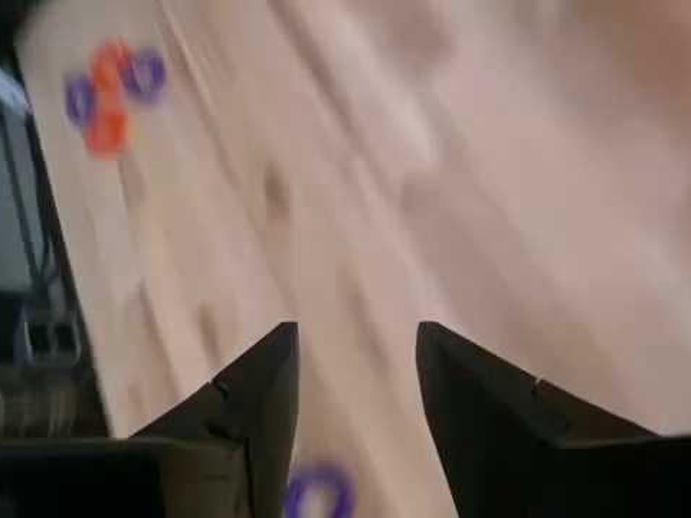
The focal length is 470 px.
[request] Specify the displacement of the fingertips to the purple spring keychain at pixel x=323, y=476, resolved along the gripper's left-right, up-down and forward-back axes. Round it.
[reply] Left: 1 cm, down: 17 cm, forward: 13 cm
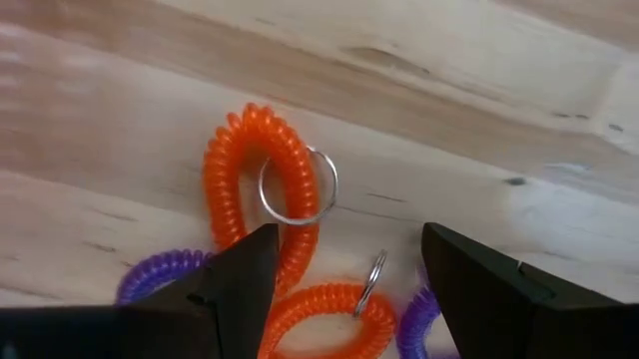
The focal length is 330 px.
[request] Specify the displacement of the fingertips to the twisted orange spring keychain at pixel x=261, y=129, resolved along the gripper's left-right, up-down and forward-back axes. Round it.
[reply] Left: 3 cm, up: 4 cm, back: 0 cm
